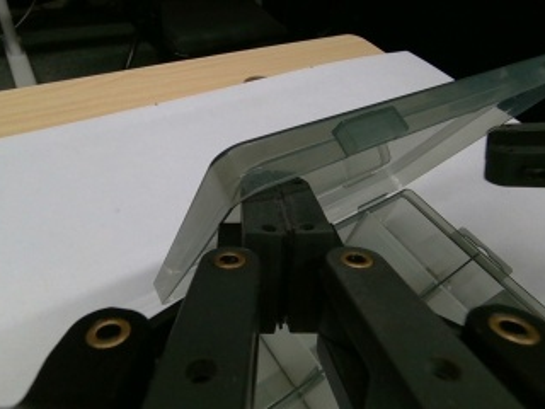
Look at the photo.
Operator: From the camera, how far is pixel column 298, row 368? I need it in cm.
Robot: I'd say 20.3 cm.
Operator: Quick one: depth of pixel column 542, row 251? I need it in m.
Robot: Roughly 0.330 m.
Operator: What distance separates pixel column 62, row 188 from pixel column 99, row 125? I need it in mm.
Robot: About 78 mm.
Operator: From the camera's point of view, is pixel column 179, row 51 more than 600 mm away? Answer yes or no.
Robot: Yes.
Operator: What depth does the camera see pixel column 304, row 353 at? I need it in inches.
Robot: The camera is 7.7 in from pixel column 304, row 353.
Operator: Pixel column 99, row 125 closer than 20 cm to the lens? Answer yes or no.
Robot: No.
